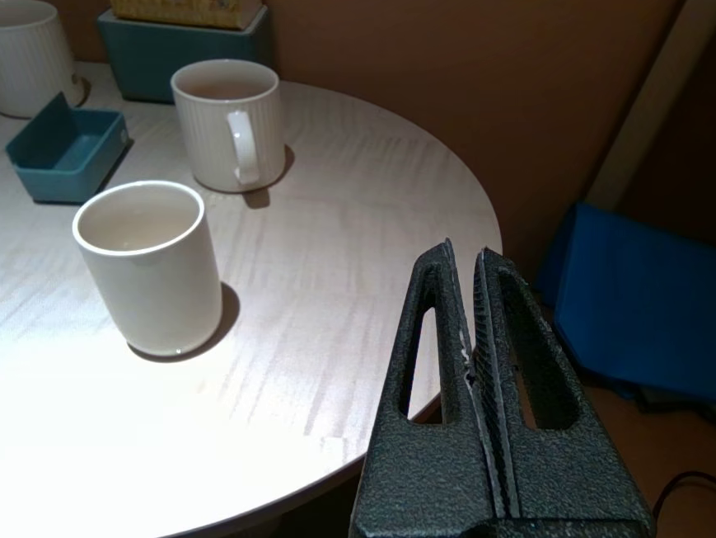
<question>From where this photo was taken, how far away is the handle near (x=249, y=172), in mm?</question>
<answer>475 mm</answer>
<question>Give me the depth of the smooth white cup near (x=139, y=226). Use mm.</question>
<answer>353 mm</answer>
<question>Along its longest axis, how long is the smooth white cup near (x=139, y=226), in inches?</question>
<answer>5 in</answer>
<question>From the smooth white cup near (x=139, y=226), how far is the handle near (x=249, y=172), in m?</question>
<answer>0.14 m</answer>
